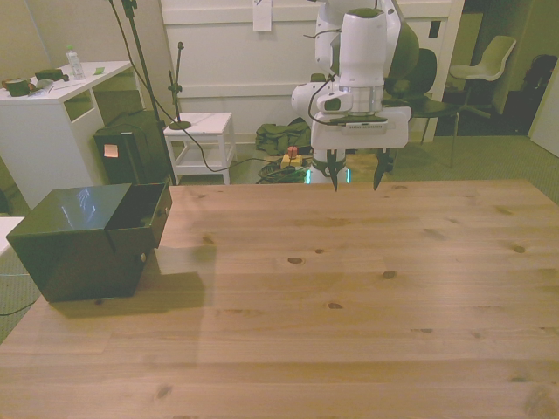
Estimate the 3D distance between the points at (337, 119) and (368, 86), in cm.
8.1
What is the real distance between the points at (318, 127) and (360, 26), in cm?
18.8
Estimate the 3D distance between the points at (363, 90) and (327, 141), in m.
0.123
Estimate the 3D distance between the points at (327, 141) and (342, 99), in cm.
9.0
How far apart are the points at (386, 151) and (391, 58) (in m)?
0.182
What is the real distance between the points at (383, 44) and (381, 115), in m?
0.128
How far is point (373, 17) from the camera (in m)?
0.584
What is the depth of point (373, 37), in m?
0.591
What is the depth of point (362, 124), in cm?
68.3
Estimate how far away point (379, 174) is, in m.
0.731
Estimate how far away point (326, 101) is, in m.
0.659
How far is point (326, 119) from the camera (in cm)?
67.1
